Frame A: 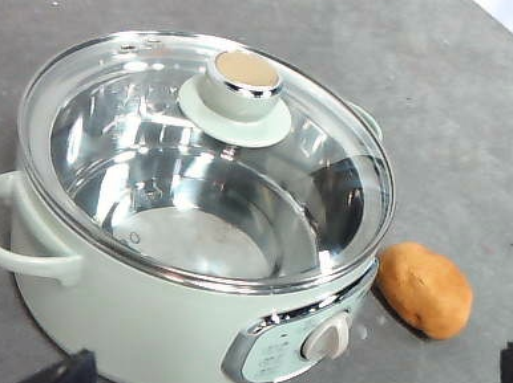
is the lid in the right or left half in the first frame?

left

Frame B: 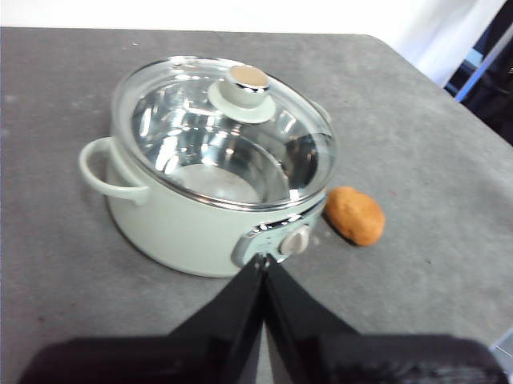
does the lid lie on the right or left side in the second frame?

left

